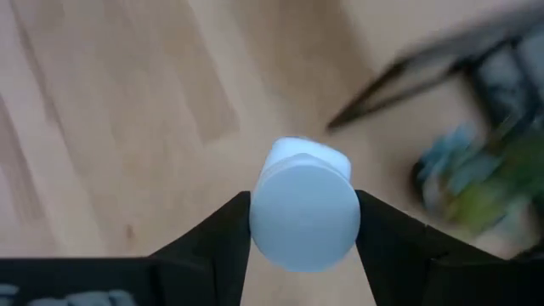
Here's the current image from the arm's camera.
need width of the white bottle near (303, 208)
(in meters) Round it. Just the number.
0.04
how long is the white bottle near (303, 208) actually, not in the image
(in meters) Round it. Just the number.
0.05
